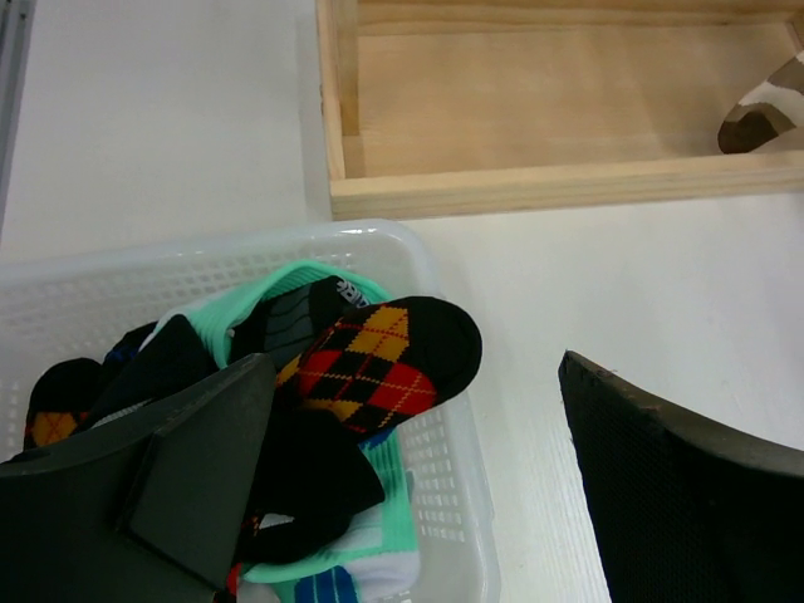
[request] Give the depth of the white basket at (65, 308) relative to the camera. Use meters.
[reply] 0.329 meters
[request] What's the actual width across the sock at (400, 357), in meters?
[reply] 0.073 meters
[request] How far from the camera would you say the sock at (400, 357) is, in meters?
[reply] 0.298 meters
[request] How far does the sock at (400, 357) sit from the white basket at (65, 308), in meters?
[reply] 0.231 meters
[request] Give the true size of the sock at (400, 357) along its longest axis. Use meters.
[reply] 0.120 meters
